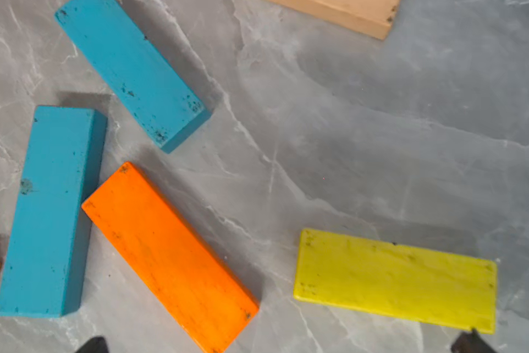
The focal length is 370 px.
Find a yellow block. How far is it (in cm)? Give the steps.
Position in the image: (396, 280)
Endpoints: (297, 263), (496, 298)
Apparent size = √((496 - 297)² + (298 - 263)²) = 202 px
True size ≈ 9.0 cm
Distance = focal length · true size / apparent size = 370 · 9.0 / 202 = 16.5 cm
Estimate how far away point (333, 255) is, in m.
0.168
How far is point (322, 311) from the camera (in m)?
0.178
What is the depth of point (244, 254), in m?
0.185
